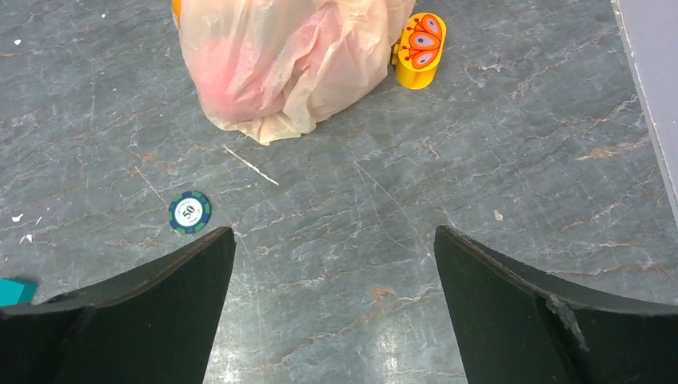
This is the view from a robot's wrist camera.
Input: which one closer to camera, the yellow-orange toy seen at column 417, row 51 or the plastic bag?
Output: the plastic bag
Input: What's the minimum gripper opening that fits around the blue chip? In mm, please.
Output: Close to 40 millimeters.
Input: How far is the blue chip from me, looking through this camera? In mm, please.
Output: It's 319 millimeters away.
